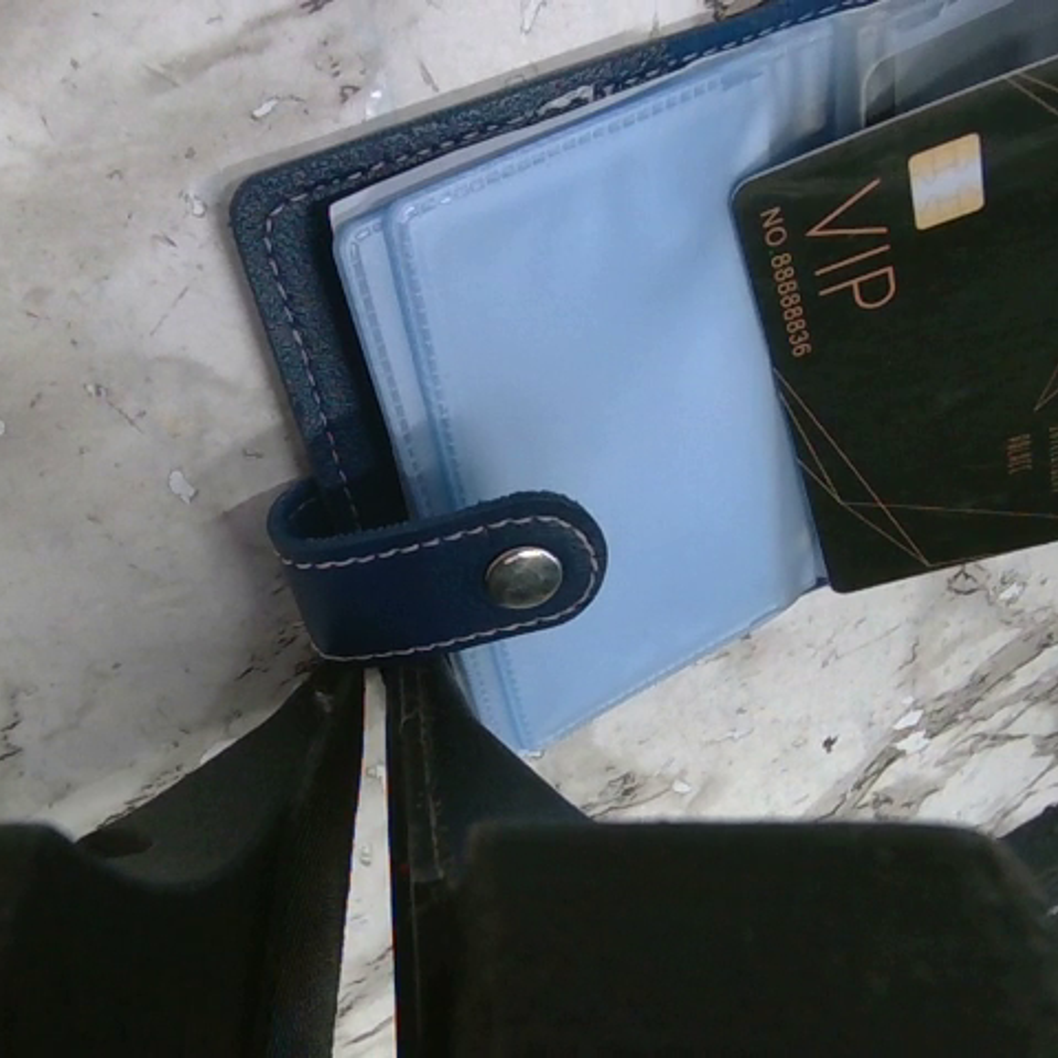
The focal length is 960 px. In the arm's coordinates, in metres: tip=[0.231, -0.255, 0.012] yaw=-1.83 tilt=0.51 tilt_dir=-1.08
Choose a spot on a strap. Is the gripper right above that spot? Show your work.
Strap: at (391, 585)
Spot straight below the gripper: (370, 649)
Gap right in the picture ≈ -0.005 m (as if seen from straight overhead; perspective puts the point's pixel right of the landing spot)
Gap up in the picture ≈ 0.028 m
Picture right, in the arm's axes = (cos(yaw), sin(yaw)) = (cos(-1.83), sin(-1.83)) = (-0.256, -0.967)
Picture up, in the arm's axes = (-sin(yaw), cos(yaw)) = (0.967, -0.256)
Move = gap right × picture right + gap up × picture up = -0.005 × (-0.256, -0.967) + 0.028 × (0.967, -0.256) = (0.028, -0.002) m
New position = tip + move = (0.231, -0.255) + (0.028, -0.002) = (0.259, -0.257) m
Length of the move = √(0.028² + (-0.002)²) = 0.028 m
Lined up (within 0.02 m)? 0.028 ≥ 0.02, so no
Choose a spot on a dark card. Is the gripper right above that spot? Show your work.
Dark card: at (968, 329)
Spot straight below the gripper: (370, 649)
Gap right in the picture ≈ 0.085 m
Gap up in the picture ≈ 0.049 m
Picture right, in the arm's axes = (cos(yaw), sin(yaw)) = (cos(-1.83), sin(-1.83)) = (-0.256, -0.967)
Picture up, in the arm's axes = (-sin(yaw), cos(yaw)) = (0.967, -0.256)
Move = gap right × picture right + gap up × picture up = 0.085 × (-0.256, -0.967) + 0.049 × (0.967, -0.256) = (0.026, -0.095) m
New position = tip + move = (0.231, -0.255) + (0.026, -0.095) = (0.257, -0.350) m
Length of the move = √(0.026² + (-0.095)²) = 0.098 m
Lined up (within 0.02 m)? 0.098 ≥ 0.02, so no
